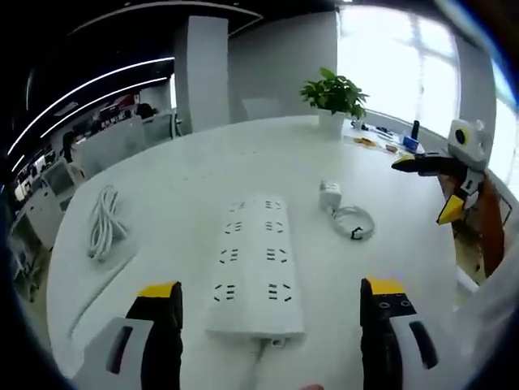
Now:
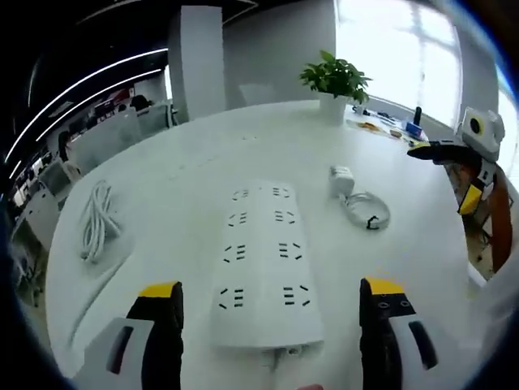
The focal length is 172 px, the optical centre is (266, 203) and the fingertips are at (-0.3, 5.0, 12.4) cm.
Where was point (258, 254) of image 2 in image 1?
[249, 257]
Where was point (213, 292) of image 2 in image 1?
[209, 288]
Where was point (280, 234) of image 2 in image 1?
[269, 241]
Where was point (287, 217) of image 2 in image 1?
[276, 226]
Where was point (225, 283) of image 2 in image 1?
[219, 280]
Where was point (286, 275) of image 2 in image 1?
[272, 274]
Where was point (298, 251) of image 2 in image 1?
[283, 256]
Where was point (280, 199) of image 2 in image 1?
[272, 211]
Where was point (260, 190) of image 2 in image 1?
[255, 203]
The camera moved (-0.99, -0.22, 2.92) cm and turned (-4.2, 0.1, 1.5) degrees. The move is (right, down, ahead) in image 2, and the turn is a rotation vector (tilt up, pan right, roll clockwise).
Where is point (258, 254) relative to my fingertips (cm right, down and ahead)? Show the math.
Same point in image 1: (249, 257)
Lens distortion: small
With the camera's turn undone = (249, 257) rotated by (4.2, -0.1, -1.5) degrees = (250, 244)
Shift in y = 244 - 254 = -10 px
Pixels from centre = 244 - 203 = 41 px
Depth = (focal length × move down - pixels from centre × move ahead) / shift = (172 × (-0.22) - 41 × 2.92) / (-10) = (-37.84 - 119.72) / (-10) = -157.56 / (-10) = 15.8 cm
Right of the camera ≈ -0.8 cm
Down from the camera ≈ 4.9 cm
From the fingertips = (right, down, depth) - fingertips = (-0.8, 4.9, 15.8) - (-0.3, 5.0, 12.4) = (-0.5, -0.1, 3.4) cm
If I closed now, would that point be between the fingertips? no
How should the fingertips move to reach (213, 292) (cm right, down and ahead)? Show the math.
Same point in image 1: (209, 288)
Lens distortion: large, but it mostly cancels out here
With the camera's turn undone = (209, 288) rotated by (4.2, -0.1, -1.5) degrees = (213, 274)
Shift in y = 274 - 292 = -18 px
Pixels from centre = 274 - 203 = 71 px
Depth = (focal length × move down - pixels from centre × move ahead) / shift = (172 × (-0.22) - 71 × 2.92) / (-18) = (-37.84 - 207.32) / (-18) = -245.16 / (-18) = 13.6 cm
Right of the camera ≈ -4.9 cm
Down from the camera ≈ 8.2 cm
From the fingertips = (right, down, depth) - fingertips = (-4.9, 8.2, 13.6) - (-0.3, 5.0, 12.4) = (-4.6, 3.2, 1.2) cm
If I closed now, would that point be between the fingertips? no
